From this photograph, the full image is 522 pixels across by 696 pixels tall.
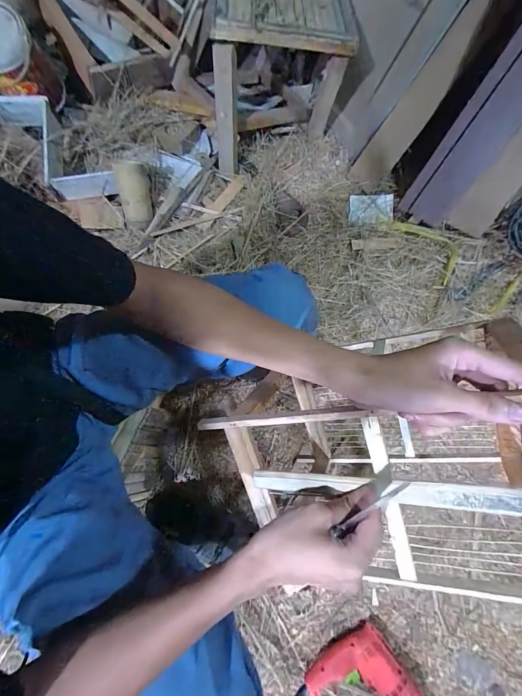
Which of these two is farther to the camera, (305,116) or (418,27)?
(305,116)

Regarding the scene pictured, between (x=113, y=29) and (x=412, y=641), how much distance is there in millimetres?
1817

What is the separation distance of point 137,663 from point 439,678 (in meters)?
0.763

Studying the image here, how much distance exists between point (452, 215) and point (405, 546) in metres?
0.946

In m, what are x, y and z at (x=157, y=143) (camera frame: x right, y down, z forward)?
(-0.324, -0.637, 1.023)

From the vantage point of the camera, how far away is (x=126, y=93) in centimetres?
97.5

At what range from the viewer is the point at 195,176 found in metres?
1.013

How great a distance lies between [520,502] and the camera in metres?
0.250

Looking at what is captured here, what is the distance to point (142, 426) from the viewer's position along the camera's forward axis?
588 mm

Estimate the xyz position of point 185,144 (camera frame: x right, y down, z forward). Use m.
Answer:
(-0.237, -0.640, 1.032)

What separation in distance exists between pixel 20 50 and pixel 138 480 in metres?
1.141

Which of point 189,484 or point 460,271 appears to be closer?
point 189,484

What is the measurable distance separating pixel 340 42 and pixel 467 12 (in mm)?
325

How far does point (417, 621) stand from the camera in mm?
705

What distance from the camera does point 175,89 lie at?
42.34 inches

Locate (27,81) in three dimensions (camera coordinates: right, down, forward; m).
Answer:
(-0.634, -0.723, 0.895)

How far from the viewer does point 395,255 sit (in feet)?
3.168

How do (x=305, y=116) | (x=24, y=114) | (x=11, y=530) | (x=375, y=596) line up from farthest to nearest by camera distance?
(x=305, y=116) → (x=24, y=114) → (x=375, y=596) → (x=11, y=530)

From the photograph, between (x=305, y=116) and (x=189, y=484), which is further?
(x=305, y=116)

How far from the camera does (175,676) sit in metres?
0.305

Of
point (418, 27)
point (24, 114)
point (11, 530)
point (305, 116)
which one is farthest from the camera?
point (305, 116)

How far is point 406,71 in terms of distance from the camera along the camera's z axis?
0.938 metres

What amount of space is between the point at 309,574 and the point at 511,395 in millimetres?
220
